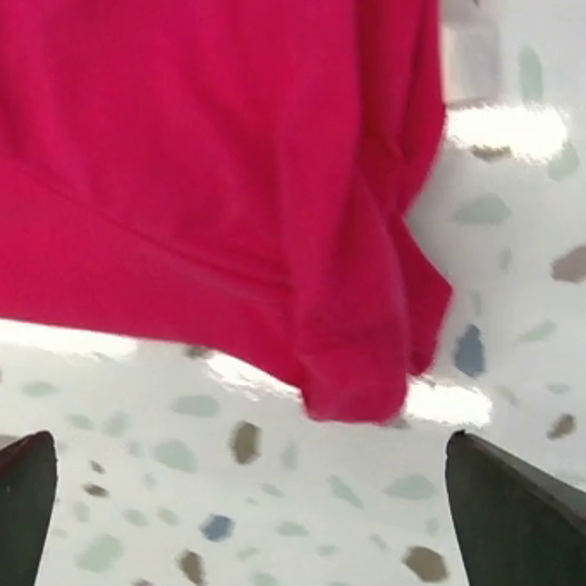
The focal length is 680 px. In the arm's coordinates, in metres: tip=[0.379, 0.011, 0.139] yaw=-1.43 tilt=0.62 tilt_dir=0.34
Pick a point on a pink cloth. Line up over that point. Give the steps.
Pink cloth: at (145, 141)
Where the gripper would land: (298, 329)
Offset right in the picture ≈ -0.062 m
Offset up in the picture ≈ 0.071 m
Picture right, in the arm's axes = (cos(yaw), sin(yaw)) = (cos(-1.43), sin(-1.43)) = (0.140, -0.990)
Picture up, in the arm's axes = (-sin(yaw), cos(yaw)) = (0.990, 0.140)
Move = offset right × picture right + offset up × picture up = -0.062 × (0.140, -0.990) + 0.071 × (0.990, 0.140) = (0.062, 0.071) m
New position = tip + move = (0.379, 0.011) + (0.062, 0.071) = (0.441, 0.082) m
Distance to move = √(0.062² + 0.071²) = 0.094 m
Lined up to begin with (within 0.02 m)? 0.094 ≥ 0.02, so no
